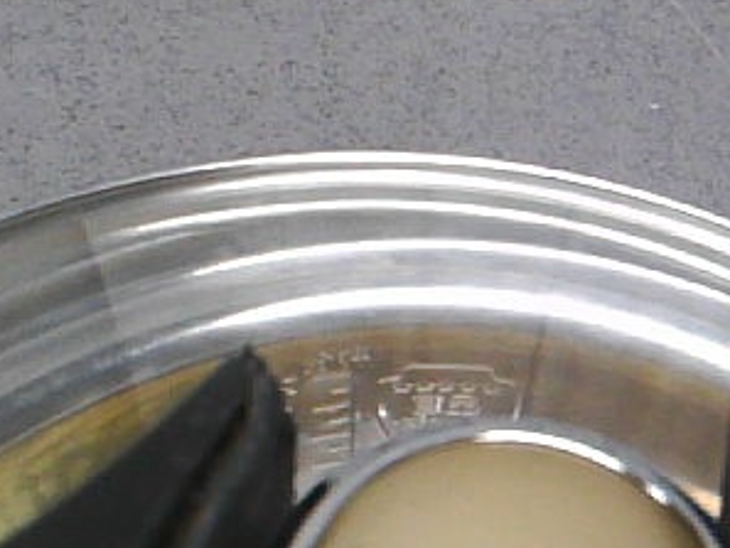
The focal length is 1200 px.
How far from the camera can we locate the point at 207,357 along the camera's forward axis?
20.3cm

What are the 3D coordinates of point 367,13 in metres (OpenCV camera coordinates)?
(0.001, -0.109, 0.505)

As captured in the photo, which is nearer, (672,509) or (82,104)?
(672,509)

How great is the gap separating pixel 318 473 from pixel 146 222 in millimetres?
50

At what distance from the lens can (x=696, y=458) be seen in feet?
0.673

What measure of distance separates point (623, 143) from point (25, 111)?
0.218m

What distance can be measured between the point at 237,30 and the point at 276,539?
15.84 inches

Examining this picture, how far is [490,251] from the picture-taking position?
0.211 metres

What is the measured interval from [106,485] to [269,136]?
358 mm

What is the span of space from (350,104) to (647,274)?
26.7cm

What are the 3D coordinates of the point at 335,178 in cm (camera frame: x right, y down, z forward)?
(-0.5, -1.6, 20.7)

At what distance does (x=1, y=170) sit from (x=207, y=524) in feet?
1.164

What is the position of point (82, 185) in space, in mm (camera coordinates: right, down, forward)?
(-94, -31, 426)

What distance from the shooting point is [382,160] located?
0.687 ft

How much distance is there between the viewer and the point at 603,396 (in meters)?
0.210

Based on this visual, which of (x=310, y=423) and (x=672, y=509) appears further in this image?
(x=310, y=423)

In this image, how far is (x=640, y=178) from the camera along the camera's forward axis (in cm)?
43.8

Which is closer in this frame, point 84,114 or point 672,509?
point 672,509

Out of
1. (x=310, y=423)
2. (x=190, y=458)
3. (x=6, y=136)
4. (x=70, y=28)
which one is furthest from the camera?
(x=70, y=28)

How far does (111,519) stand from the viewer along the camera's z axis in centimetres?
9.0

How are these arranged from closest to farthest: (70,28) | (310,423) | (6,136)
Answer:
(310,423) < (6,136) < (70,28)

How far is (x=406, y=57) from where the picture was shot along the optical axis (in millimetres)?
484

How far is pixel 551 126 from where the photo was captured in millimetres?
457
